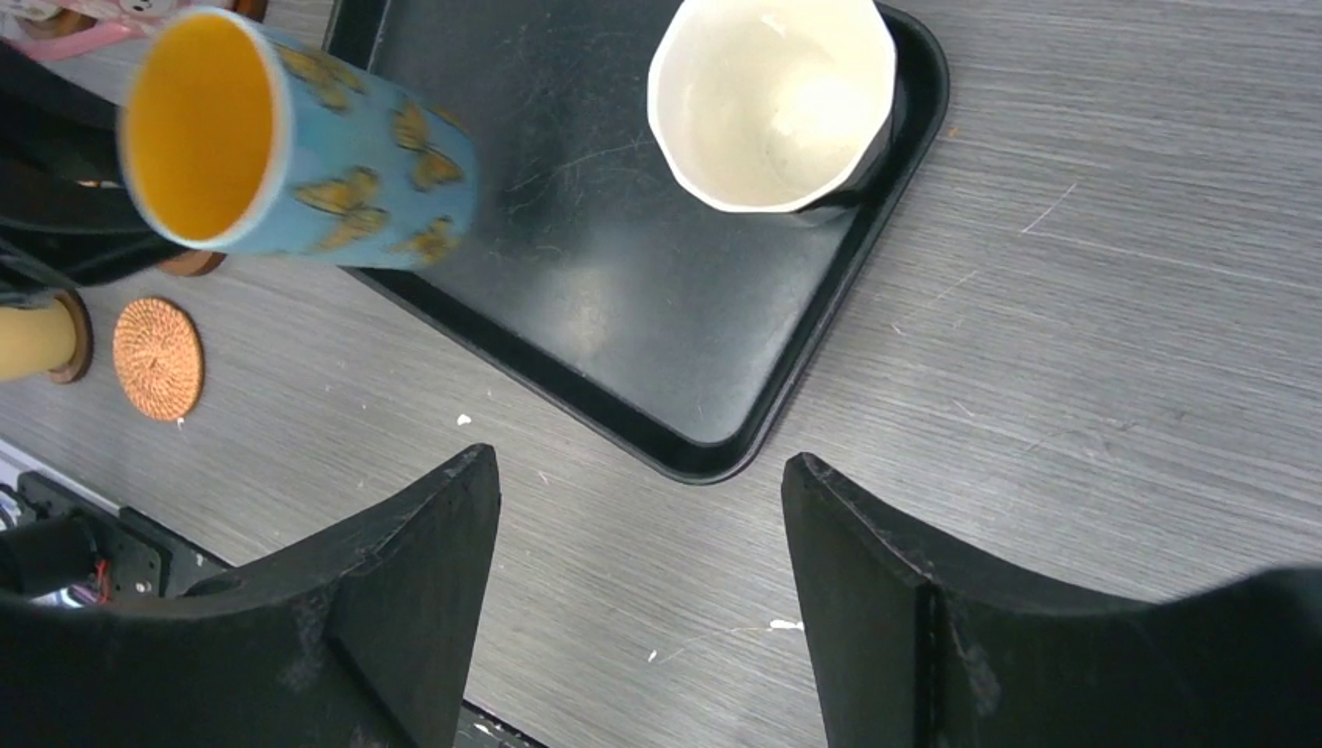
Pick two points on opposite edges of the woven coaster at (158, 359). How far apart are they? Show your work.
Real size: about 9.9 cm
Edges: (159, 296), (159, 419)
Apparent size = 419 - 296 = 123 px
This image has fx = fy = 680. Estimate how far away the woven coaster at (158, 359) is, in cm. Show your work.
Distance = focal length * real size / apparent size = 680 * 9.9 / 123 = 54.7 cm
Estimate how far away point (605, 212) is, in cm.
37.3
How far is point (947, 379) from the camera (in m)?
0.319
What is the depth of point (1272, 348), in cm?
27.1
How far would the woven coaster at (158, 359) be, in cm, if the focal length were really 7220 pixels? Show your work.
Distance = focal length * real size / apparent size = 7220 * 9.9 / 123 = 581.1 cm
